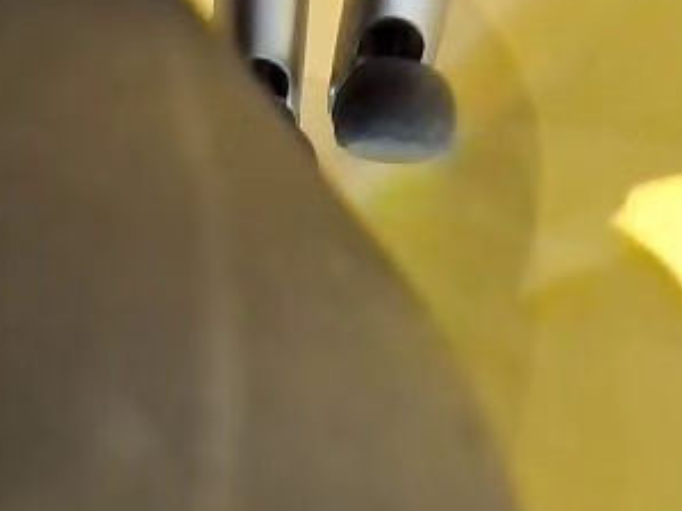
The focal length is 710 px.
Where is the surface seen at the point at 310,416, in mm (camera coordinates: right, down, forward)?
(-4, 17, 80)

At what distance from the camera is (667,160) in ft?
0.523

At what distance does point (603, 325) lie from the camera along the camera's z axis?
0.217 metres

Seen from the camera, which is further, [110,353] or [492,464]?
[492,464]

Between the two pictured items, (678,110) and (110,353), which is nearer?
(110,353)

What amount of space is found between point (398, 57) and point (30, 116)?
0.212 ft

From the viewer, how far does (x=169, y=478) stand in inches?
2.65

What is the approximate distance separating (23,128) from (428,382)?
5.9 cm

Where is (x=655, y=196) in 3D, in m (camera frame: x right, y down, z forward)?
(0.065, -0.013, 0.167)

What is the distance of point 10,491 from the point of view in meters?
0.058

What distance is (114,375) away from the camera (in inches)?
2.61

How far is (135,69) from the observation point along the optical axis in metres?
0.070

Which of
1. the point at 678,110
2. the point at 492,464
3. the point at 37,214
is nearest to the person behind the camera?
the point at 37,214

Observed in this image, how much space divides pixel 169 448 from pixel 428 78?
7.3 centimetres

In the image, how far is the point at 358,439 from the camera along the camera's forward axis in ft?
0.277

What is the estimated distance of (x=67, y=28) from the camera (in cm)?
6.9

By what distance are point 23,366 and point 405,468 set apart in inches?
1.85

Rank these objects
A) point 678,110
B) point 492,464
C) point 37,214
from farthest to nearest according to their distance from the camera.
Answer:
1. point 678,110
2. point 492,464
3. point 37,214

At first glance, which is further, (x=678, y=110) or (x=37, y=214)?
(x=678, y=110)

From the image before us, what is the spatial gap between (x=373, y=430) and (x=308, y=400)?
1.1 cm

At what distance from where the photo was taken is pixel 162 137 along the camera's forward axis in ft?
0.230

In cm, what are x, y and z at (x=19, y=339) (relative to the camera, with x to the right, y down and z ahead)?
(-2.9, 0.8, 6.2)

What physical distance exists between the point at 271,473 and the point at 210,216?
0.027 m
